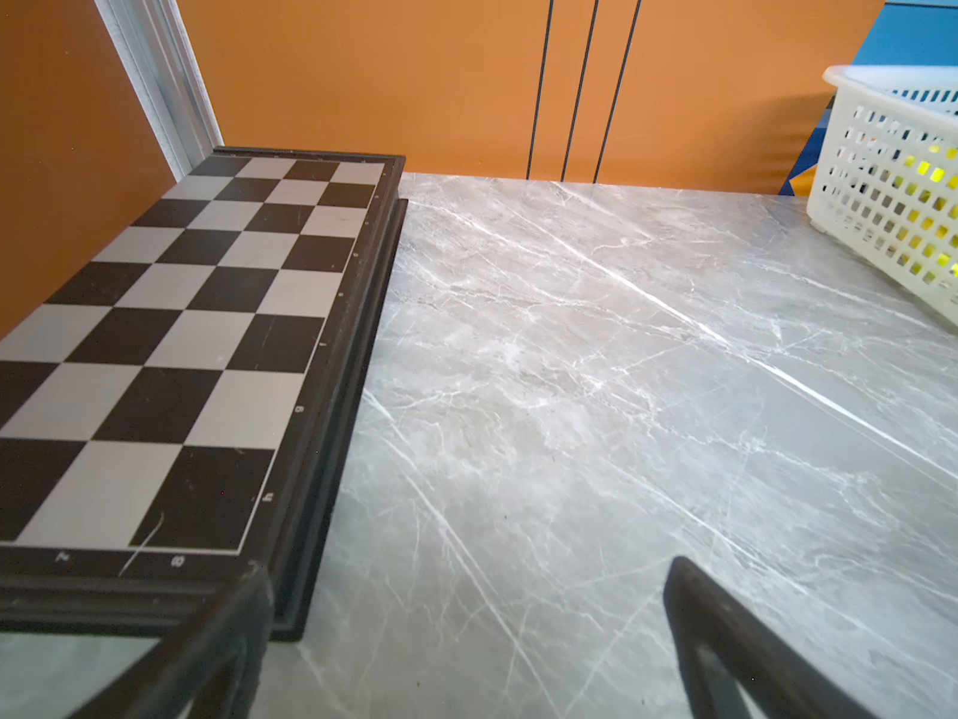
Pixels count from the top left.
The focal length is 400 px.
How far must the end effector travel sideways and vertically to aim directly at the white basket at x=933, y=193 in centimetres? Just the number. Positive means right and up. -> 30.4, 5.6
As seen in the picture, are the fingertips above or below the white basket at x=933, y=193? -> below
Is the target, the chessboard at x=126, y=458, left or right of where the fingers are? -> left
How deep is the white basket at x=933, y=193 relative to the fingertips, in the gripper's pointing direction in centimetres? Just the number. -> 21.8
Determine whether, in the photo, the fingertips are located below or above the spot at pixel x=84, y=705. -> above
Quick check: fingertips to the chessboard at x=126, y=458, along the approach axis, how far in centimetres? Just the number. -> 5.4
